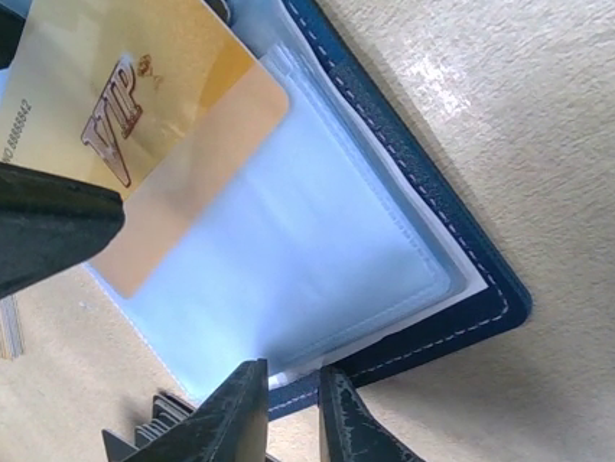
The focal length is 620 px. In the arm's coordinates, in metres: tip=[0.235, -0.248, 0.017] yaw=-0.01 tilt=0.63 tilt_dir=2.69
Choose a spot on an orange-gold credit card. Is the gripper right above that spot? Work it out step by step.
Orange-gold credit card: at (140, 109)
Spot straight below the gripper: (297, 375)
Gap right in the image ≈ -0.033 m
Gap up in the image ≈ 0.061 m
Image right, in the arm's axes = (cos(yaw), sin(yaw)) = (cos(-0.01), sin(-0.01)) = (1.000, -0.010)
Image up, in the arm's axes = (-sin(yaw), cos(yaw)) = (0.010, 1.000)
Move = gap right * image right + gap up * image up = -0.033 * (1.000, -0.010) + 0.061 * (0.010, 1.000) = (-0.032, 0.061) m
Goal = tip + move = (0.235, -0.248) + (-0.032, 0.061) = (0.203, -0.187) m
Distance to move = sqrt((-0.032)^2 + 0.061^2) = 0.069 m
Lined up (within 0.02 m)? 0.069 >= 0.02, so no
